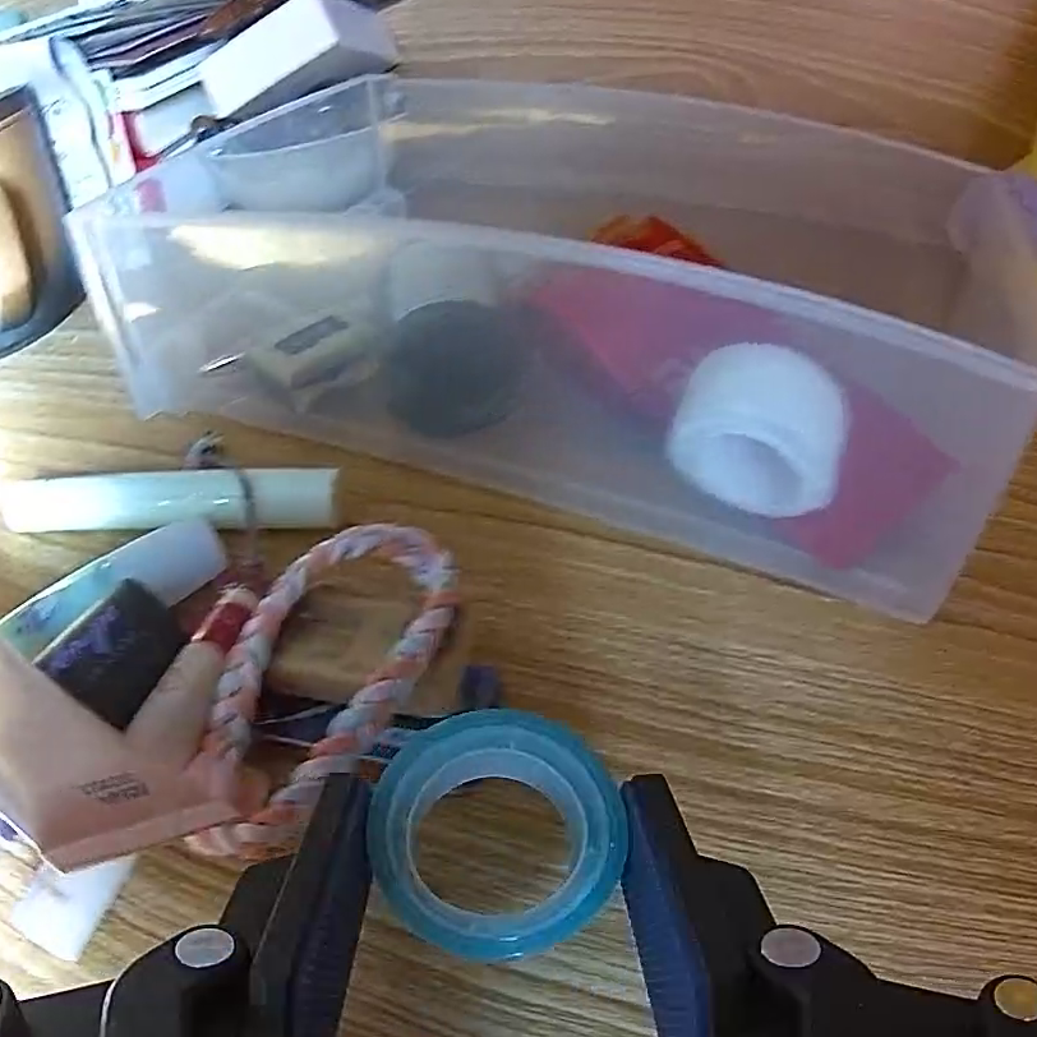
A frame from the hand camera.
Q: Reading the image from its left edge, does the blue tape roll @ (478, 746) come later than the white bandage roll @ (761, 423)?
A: no
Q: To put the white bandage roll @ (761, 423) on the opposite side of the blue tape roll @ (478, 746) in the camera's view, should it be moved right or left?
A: left
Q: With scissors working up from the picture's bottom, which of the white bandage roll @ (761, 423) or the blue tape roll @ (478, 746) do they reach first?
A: the blue tape roll
